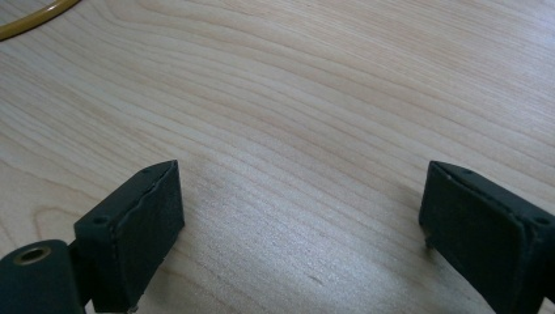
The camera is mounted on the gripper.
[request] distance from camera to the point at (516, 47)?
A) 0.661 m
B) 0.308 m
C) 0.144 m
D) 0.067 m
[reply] C) 0.144 m
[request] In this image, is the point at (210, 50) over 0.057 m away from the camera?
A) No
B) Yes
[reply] B) Yes
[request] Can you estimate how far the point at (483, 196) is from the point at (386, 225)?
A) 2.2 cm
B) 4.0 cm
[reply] B) 4.0 cm
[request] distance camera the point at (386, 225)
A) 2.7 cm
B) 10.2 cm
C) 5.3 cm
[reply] B) 10.2 cm
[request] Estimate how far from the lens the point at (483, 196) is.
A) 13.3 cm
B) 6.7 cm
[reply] B) 6.7 cm
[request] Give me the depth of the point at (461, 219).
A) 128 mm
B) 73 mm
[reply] B) 73 mm
